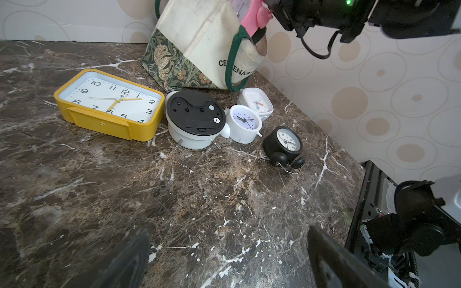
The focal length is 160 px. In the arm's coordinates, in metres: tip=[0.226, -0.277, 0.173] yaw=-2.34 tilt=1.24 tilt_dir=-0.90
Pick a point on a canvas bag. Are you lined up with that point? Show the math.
Canvas bag: at (199, 37)
Going straight down, the gripper lands at: (183, 271)
Error right in the picture ≈ -0.057 m, after correcting for the viewing angle (in raw pixels, the point is right of the landing spot)
Error up in the picture ≈ 0.378 m
Picture right, in the arm's axes = (cos(yaw), sin(yaw)) = (cos(-2.34), sin(-2.34)) = (-0.696, -0.718)
Picture up, in the arm's axes = (-sin(yaw), cos(yaw)) = (0.718, -0.696)
Move = error right × picture right + error up × picture up = -0.057 × (-0.696, -0.718) + 0.378 × (0.718, -0.696) = (0.311, -0.222) m
Target = tip + move = (0.226, -0.277) + (0.311, -0.222) = (0.537, -0.499) m
Distance to move = √(0.311² + (-0.222)²) = 0.382 m
Lined up (within 0.02 m)? 0.382 ≥ 0.02, so no
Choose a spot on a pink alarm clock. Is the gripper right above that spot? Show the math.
Pink alarm clock: at (254, 17)
Going straight down, the gripper lands at: (183, 271)
Error right in the picture ≈ 0.046 m
Error up in the picture ≈ 0.411 m
Picture right, in the arm's axes = (cos(yaw), sin(yaw)) = (cos(-2.34), sin(-2.34)) = (-0.696, -0.718)
Picture up, in the arm's axes = (-sin(yaw), cos(yaw)) = (0.718, -0.696)
Move = error right × picture right + error up × picture up = 0.046 × (-0.696, -0.718) + 0.411 × (0.718, -0.696) = (0.263, -0.319) m
Target = tip + move = (0.226, -0.277) + (0.263, -0.319) = (0.489, -0.596) m
Distance to move = √(0.263² + (-0.319)²) = 0.413 m
Lined up (within 0.02 m)? 0.413 ≥ 0.02, so no
